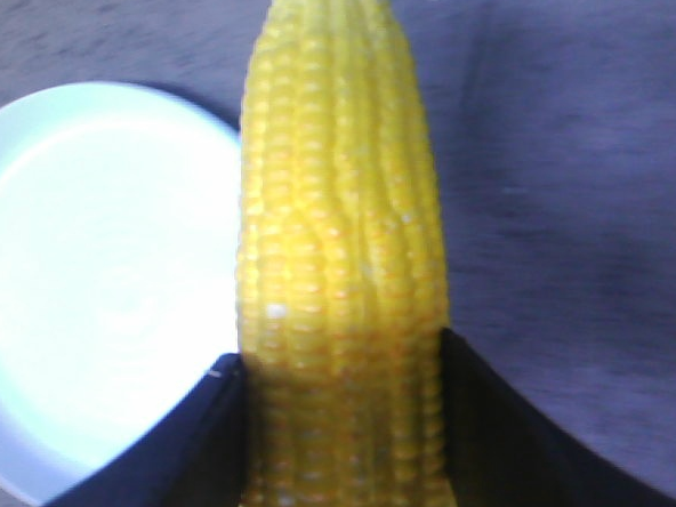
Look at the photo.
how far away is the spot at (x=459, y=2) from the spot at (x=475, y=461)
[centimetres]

About 20.2 centimeters apart.

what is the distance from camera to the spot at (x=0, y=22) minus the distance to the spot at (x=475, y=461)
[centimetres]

By about 18.3 centimeters.

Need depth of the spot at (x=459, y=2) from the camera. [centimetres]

22.7 centimeters.

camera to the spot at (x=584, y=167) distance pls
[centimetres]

About 22.1 centimeters.

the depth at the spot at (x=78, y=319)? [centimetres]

25.3 centimeters or so.

